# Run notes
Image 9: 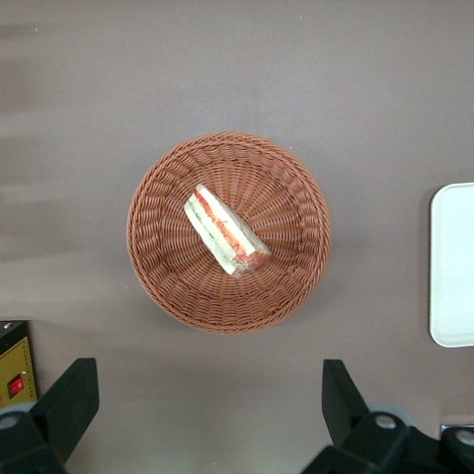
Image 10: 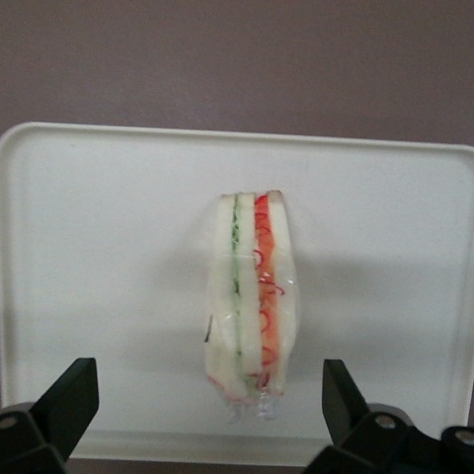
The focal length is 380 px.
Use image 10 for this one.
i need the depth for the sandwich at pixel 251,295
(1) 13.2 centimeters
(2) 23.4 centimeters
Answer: (2)
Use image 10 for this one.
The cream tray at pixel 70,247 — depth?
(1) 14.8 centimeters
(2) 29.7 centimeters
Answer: (2)
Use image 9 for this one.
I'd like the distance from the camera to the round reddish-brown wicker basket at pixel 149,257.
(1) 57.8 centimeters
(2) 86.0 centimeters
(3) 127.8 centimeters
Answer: (1)
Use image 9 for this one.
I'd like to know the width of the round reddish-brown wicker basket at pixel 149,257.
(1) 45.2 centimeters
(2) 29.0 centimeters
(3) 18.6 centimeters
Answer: (2)
